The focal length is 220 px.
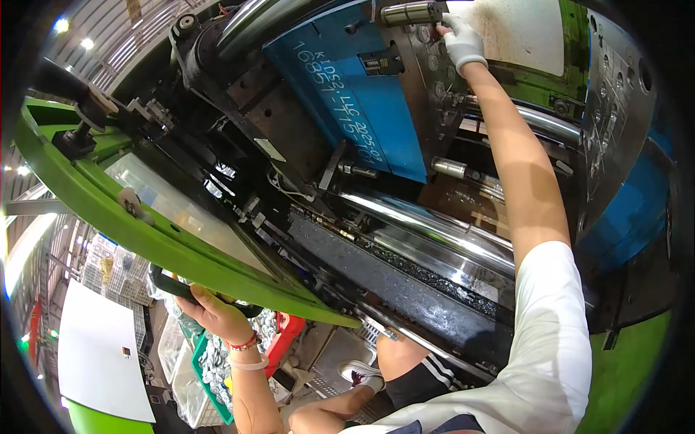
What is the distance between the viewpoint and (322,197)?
0.516 m

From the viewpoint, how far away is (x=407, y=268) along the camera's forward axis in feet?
1.712

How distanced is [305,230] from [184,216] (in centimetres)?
65.4

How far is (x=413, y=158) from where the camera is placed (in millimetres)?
375

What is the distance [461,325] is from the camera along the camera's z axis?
0.402 metres

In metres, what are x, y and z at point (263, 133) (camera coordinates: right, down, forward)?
(-0.139, -0.156, 0.349)

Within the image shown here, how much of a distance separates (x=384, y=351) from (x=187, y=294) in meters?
0.431

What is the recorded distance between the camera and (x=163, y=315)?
194.2cm

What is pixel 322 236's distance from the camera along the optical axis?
2.263ft

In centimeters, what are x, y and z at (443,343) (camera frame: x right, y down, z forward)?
(21.8, 26.2, 40.0)

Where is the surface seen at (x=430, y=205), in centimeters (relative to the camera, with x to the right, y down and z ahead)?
(34.7, -7.0, 83.6)

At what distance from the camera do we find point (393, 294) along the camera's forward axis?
51.0cm

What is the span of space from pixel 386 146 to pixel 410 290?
331 millimetres

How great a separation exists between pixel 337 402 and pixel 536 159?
796 millimetres

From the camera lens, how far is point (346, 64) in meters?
0.258

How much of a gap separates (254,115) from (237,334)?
338 millimetres

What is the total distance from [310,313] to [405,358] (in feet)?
0.885

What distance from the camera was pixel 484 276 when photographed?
16.32 inches
